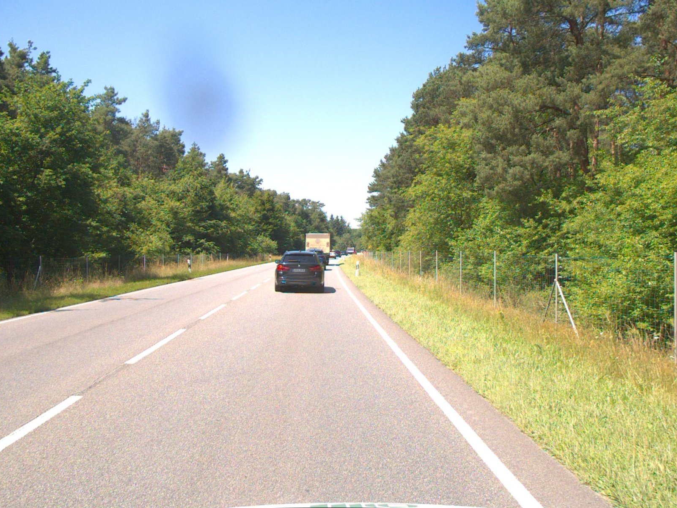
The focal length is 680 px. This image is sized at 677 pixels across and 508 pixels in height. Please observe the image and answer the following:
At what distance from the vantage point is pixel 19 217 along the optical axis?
107 feet

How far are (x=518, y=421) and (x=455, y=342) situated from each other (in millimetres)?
4069

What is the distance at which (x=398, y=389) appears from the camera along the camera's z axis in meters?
7.65

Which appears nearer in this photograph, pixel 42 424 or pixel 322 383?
pixel 42 424

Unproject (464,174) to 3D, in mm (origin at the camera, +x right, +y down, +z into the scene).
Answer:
(8272, -4983, 44804)

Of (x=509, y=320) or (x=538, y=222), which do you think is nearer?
(x=509, y=320)

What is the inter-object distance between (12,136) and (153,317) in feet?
58.2

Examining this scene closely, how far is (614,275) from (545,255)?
39.0 ft

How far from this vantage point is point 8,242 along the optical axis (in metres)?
29.6

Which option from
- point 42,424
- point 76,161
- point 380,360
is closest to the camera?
point 42,424

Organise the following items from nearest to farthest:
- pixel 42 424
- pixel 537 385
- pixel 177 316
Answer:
pixel 42 424 → pixel 537 385 → pixel 177 316

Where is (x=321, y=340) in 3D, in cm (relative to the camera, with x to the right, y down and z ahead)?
(-29, 142, 1167)

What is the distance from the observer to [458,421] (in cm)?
626

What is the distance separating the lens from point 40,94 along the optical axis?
3041 centimetres

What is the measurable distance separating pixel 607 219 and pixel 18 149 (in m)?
24.2

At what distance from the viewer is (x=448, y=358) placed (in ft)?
31.6

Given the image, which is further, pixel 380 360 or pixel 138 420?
pixel 380 360

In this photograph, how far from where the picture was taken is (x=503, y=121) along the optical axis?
30290 millimetres

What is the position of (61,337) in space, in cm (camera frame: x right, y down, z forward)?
(-477, 137, 1167)

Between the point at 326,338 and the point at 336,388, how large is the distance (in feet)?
14.8

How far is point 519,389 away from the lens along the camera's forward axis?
7.00 m

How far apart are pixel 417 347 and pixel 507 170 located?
20936 millimetres

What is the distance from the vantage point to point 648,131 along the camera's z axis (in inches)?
885
